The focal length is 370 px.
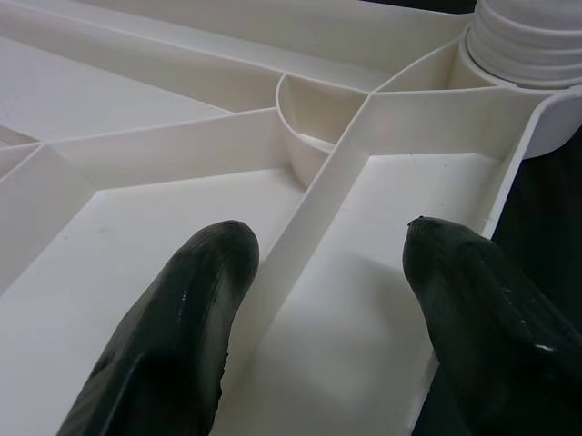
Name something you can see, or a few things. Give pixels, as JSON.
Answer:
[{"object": "rib", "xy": [314, 209]}]

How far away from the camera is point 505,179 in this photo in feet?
0.390

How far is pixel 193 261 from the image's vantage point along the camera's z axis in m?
0.073

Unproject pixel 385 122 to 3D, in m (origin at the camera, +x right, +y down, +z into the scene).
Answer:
(0.038, -0.041, 0.155)

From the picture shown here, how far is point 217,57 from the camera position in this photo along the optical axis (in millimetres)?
178

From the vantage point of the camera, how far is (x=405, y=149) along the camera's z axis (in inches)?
6.31

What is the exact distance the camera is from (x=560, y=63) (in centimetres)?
12.2

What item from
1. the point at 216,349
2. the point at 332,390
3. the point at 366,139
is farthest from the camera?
the point at 366,139

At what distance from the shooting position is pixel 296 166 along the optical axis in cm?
16.4

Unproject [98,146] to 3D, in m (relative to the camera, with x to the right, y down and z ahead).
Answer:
(-0.093, -0.034, 0.172)

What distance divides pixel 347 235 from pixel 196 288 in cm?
8.2

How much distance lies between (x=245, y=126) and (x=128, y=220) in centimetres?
7.3

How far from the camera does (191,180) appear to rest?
18.5 cm

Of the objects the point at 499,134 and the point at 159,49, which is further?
the point at 159,49

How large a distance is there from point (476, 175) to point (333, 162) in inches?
2.29

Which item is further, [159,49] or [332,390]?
[159,49]

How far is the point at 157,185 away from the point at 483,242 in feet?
0.518

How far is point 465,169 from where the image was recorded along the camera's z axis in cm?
15.0
